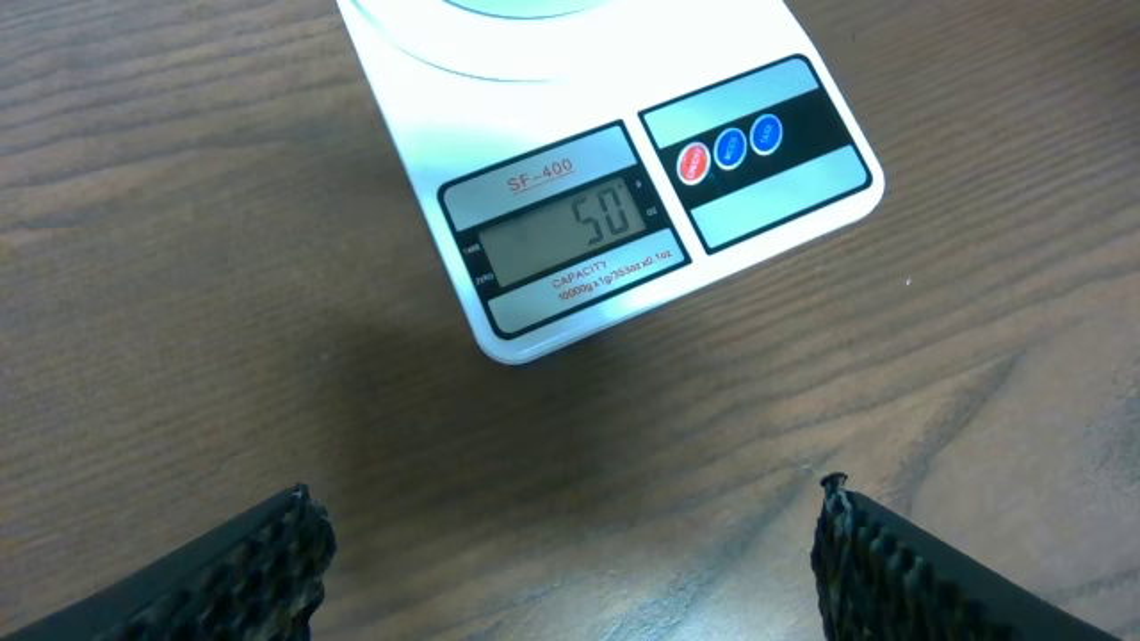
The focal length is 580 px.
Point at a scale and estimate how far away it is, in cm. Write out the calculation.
Pixel: (749, 178)
Edge pixels: (413, 189), (799, 29)
Apparent size = √((799 − 413)² + (189 − 29)²) = 418 px
Physical size ≈ 15.2 cm
Distance from the camera = focal length × physical size ÷ apparent size = 580 × 15.2 ÷ 418 = 21.1 cm
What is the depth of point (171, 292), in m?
0.196
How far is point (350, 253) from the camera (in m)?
0.202
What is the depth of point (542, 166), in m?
0.192
